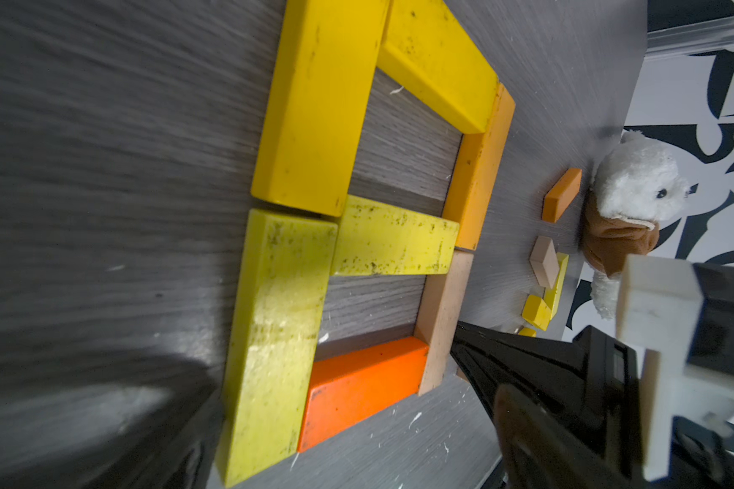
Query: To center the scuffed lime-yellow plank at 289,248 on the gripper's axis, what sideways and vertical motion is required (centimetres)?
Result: left 2.0 cm, up 4.6 cm
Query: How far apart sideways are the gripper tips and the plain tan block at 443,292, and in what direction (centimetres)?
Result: right 5.6 cm
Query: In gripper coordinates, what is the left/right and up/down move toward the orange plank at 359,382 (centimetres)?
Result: right 0.4 cm, down 2.7 cm
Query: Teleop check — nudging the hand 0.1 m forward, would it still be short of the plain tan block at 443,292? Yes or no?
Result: no
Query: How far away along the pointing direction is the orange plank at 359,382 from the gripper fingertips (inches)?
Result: 1.1 in
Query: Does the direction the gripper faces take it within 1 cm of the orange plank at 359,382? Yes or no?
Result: no
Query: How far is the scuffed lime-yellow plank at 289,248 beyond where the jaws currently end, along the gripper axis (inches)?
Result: 0.7 in
